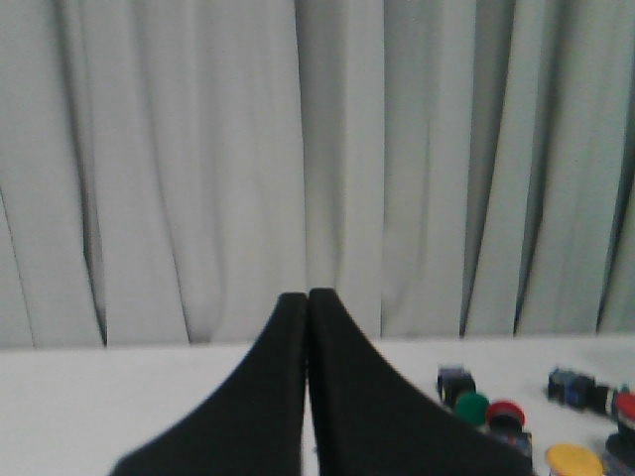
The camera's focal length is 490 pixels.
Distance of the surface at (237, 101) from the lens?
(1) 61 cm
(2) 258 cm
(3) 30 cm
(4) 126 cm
1
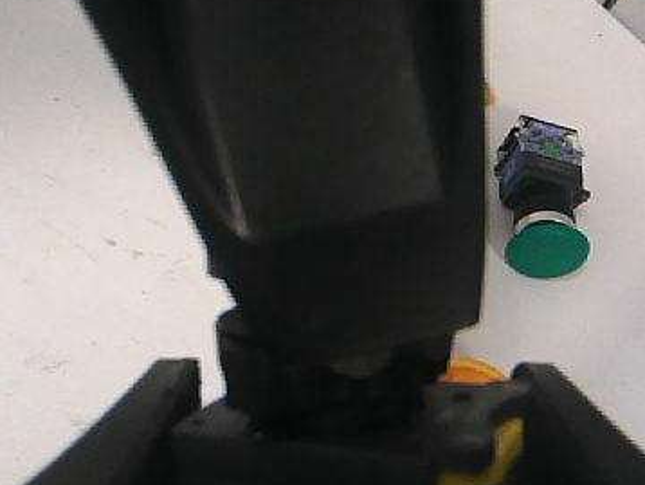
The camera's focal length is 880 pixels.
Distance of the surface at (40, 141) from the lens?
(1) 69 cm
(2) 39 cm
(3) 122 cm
2
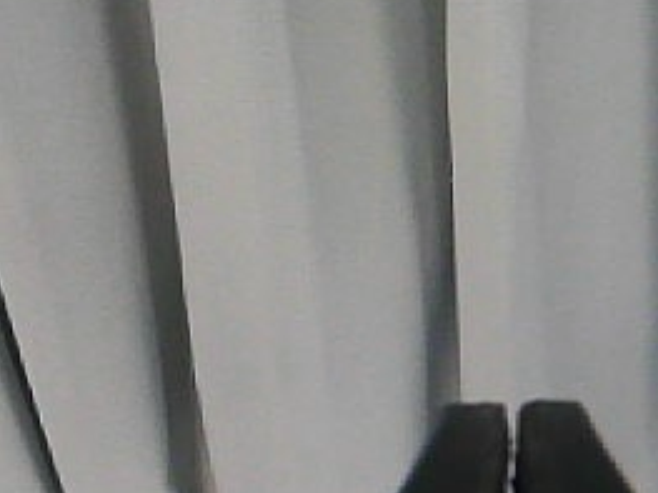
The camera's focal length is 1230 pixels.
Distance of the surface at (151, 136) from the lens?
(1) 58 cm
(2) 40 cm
1
